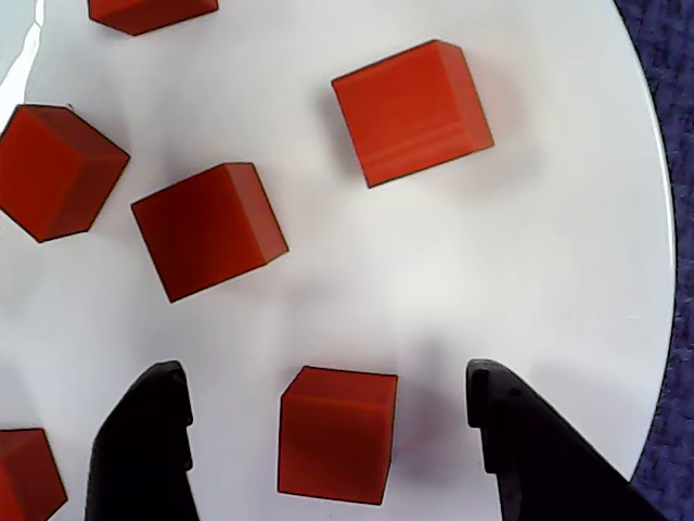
Q: If I'm looking through this camera, how far away is the spot at (191, 45) (centimetres)? Roughly is fine. Reply in plain English.
A: The depth is 12 centimetres.
Q: Where in the image can you see a cube? Don't guess: give 'None' if it isn't shown.
A: (335, 435)
